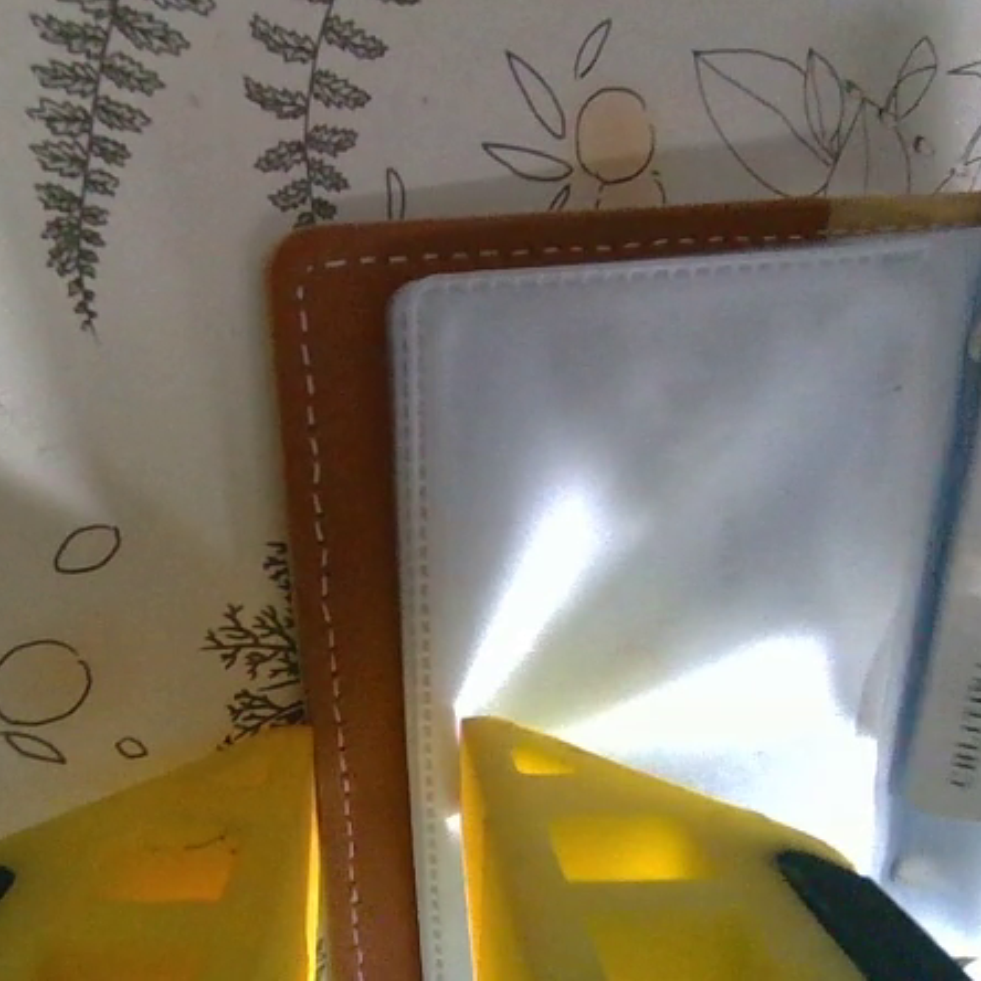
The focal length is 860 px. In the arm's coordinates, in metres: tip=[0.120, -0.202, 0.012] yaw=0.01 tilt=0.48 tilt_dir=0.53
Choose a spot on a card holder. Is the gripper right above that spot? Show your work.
Card holder: pixel (334, 275)
Going straight down, the gripper lands at: (389, 765)
Offset right in the picture ≈ -0.004 m
Offset up in the picture ≈ 0.052 m
Picture right, in the arm's axes = (cos(yaw), sin(yaw)) = (cos(0.01), sin(0.01)) = (1.000, 0.010)
Picture up, in the arm's axes = (-sin(yaw), cos(yaw)) = (-0.010, 1.000)
Move = offset right × picture right + offset up × picture up = -0.004 × (1.000, 0.010) + 0.052 × (-0.010, 1.000) = (-0.005, 0.052) m
Goal = tip + move = (0.120, -0.202) + (-0.005, 0.052) = (0.115, -0.150) m
Length of the move = √((-0.005)² + 0.052²) = 0.052 m
Lined up (within 0.02 m)? 0.052 ≥ 0.02, so no
